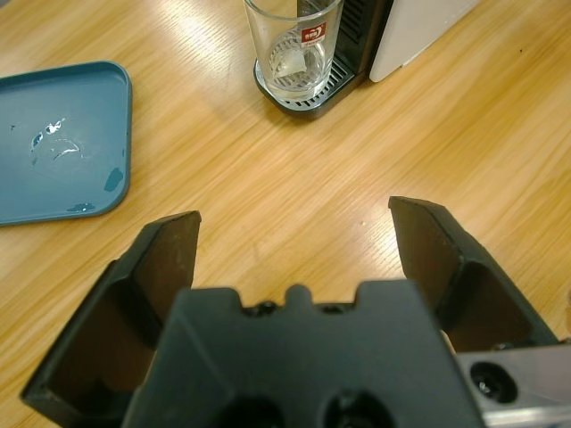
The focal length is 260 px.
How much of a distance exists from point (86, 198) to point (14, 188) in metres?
0.080

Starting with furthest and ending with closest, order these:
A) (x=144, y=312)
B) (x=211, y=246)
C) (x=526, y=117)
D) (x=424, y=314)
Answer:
(x=526, y=117) → (x=211, y=246) → (x=144, y=312) → (x=424, y=314)

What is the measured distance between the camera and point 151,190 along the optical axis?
10.26 inches

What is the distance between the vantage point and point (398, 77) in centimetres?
28.3

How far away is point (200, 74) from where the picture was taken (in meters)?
0.285

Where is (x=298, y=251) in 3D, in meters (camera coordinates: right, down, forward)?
(0.006, 0.019, 0.248)

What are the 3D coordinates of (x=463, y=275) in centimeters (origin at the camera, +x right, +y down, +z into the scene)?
(4.9, 1.2, 7.5)

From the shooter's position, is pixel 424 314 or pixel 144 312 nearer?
pixel 424 314

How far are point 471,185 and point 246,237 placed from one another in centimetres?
22.5

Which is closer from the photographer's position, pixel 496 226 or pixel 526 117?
pixel 496 226

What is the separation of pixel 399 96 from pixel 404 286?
284mm

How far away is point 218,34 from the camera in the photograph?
29.5 centimetres

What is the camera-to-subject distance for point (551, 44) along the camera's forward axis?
0.953 ft

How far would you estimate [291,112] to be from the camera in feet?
0.839

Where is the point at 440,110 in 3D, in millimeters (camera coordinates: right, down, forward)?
(155, -126, 275)

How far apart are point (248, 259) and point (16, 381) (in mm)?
237

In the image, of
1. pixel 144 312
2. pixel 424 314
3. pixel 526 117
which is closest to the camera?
pixel 424 314

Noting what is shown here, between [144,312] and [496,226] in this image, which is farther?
[496,226]

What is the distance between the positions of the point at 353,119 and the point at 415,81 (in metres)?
0.081

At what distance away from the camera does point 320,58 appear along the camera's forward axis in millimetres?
207

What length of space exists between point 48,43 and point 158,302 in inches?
15.84

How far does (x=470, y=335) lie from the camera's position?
78 mm

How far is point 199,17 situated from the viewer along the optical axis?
299mm
